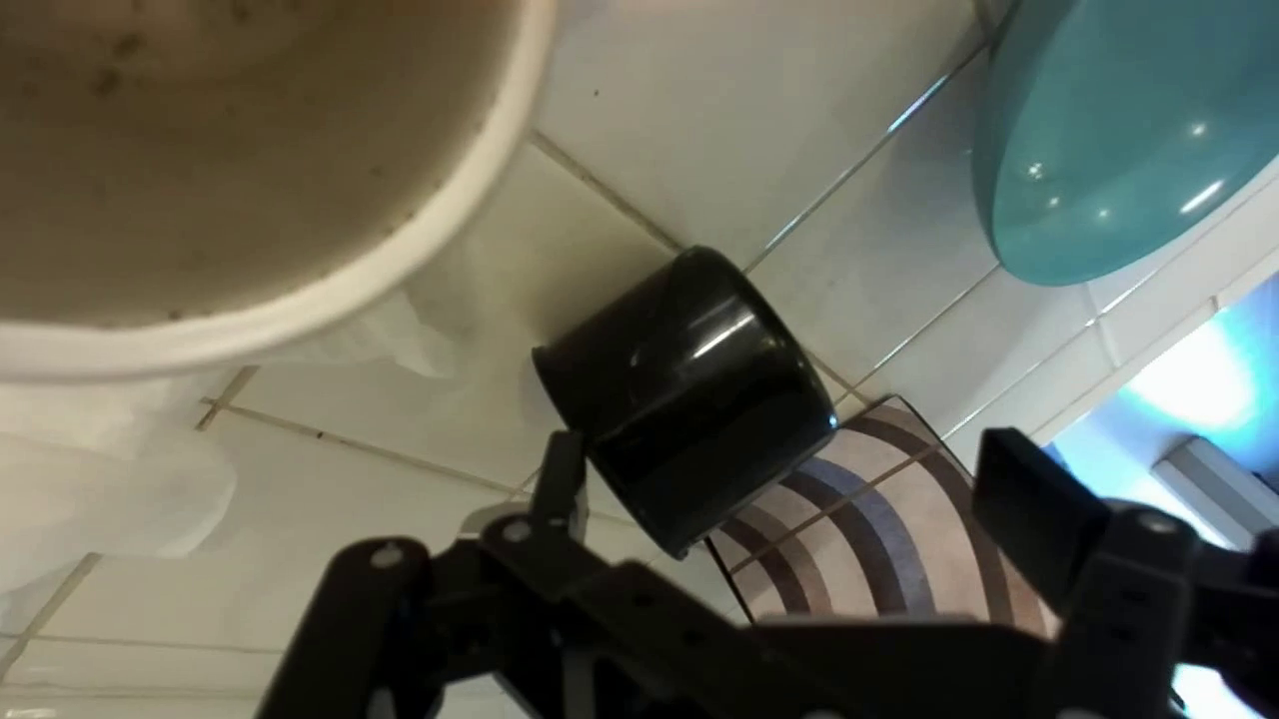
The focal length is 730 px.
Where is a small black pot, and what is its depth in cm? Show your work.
Pixel: (681, 380)
Edges: (617, 299), (761, 491)
Size in pixels = sqrt((761 - 617)^2 + (491 - 299)^2) = 240 px
Real size ≈ 6.5 cm
Distance = focal length * real size / size in pixels = 730 * 6.5 / 240 = 19.8 cm
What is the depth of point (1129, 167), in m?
0.251
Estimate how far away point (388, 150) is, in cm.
8.6
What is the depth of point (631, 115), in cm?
19.0
